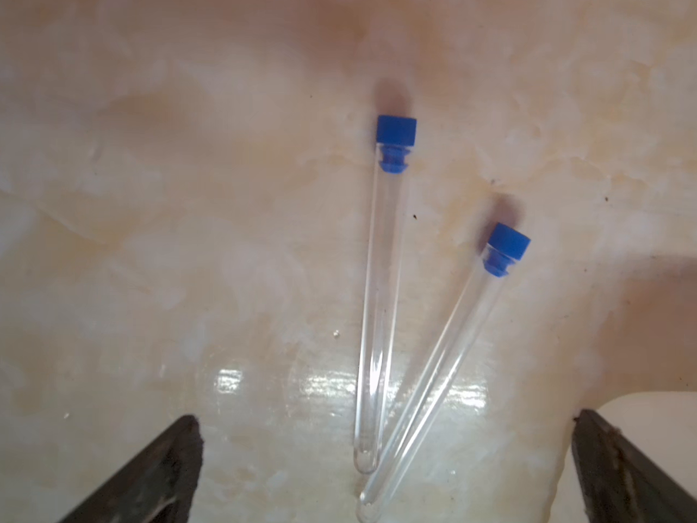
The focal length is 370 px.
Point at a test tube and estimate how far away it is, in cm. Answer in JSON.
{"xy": [505, 246], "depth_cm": 15.6}
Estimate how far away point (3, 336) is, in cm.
15.5
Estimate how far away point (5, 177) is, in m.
0.14
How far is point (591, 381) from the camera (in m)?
0.19
